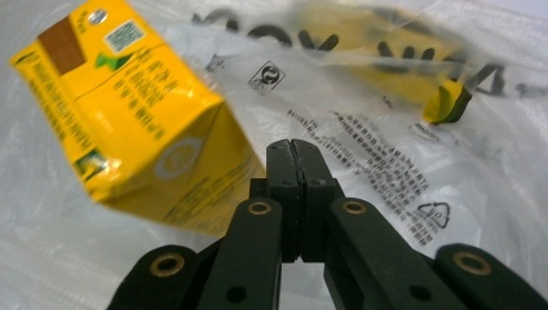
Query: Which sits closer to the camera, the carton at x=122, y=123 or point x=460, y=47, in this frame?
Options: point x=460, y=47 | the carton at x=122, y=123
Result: the carton at x=122, y=123
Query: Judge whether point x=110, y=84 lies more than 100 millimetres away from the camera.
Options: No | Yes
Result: No
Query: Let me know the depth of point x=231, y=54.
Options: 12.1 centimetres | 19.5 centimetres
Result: 19.5 centimetres
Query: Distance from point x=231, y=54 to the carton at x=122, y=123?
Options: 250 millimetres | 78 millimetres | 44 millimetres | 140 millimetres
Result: 140 millimetres
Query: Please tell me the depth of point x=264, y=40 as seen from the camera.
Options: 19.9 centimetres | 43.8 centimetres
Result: 19.9 centimetres
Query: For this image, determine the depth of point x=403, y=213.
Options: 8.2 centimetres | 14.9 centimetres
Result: 14.9 centimetres
